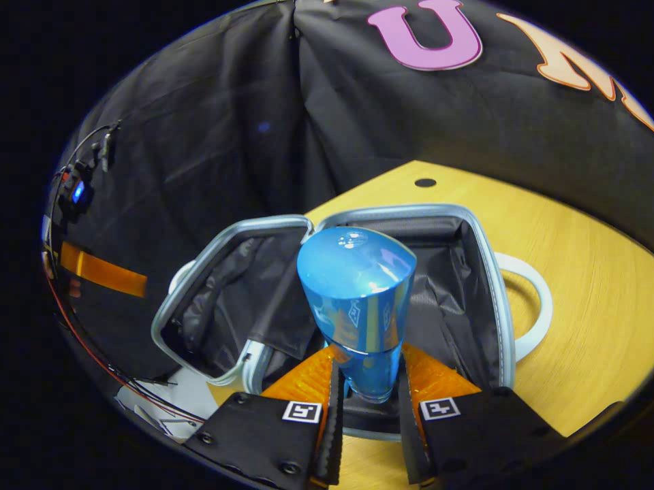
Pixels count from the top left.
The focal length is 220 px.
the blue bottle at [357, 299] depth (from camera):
5.7 centimeters
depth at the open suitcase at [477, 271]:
19.8 centimeters
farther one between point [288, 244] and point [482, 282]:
Point [288, 244]
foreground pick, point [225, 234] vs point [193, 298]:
Point [193, 298]
